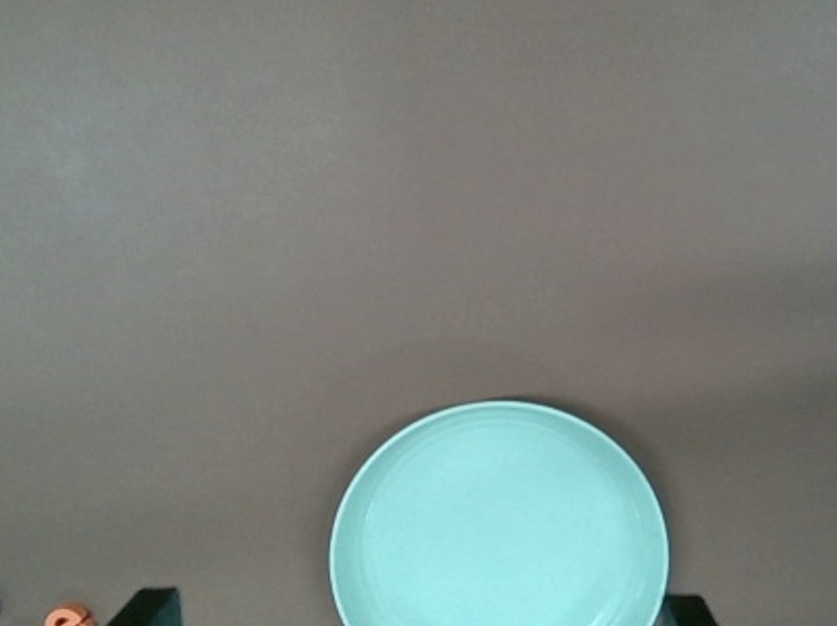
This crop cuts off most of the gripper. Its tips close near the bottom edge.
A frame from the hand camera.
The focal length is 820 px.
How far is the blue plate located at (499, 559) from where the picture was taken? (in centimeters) 49.7cm from the camera.
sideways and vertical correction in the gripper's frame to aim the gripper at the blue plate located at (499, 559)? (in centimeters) Shift 2.4cm to the right and 12.7cm down.
